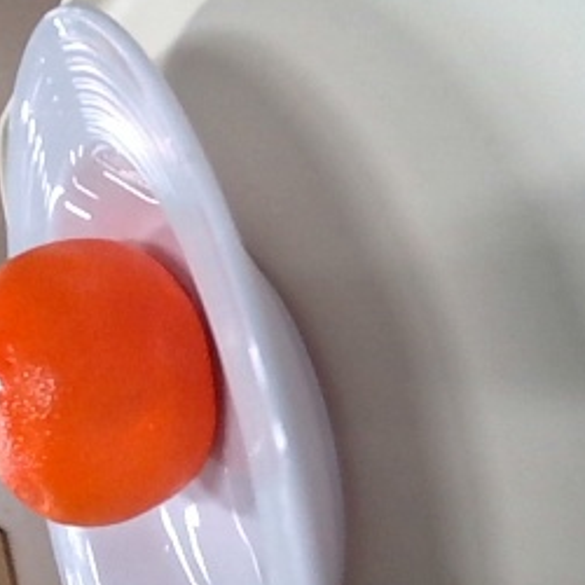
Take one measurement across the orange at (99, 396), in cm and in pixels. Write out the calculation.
Real span: about 7.0 cm
Opposite edges: (61, 243), (129, 517)
Span in the image = sqrt((129 - 61)^2 + (517 - 243)^2) = 282 px
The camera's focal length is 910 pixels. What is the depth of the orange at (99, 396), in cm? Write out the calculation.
Distance = focal length * real span / span in the image = 910 * 7.0 / 282 = 22.6 cm
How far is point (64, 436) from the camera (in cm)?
21.2
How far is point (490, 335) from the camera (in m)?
0.14
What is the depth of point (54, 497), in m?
0.22
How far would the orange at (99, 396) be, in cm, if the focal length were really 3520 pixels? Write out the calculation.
Distance = focal length * real span / span in the image = 3520 * 7.0 / 282 = 87.4 cm
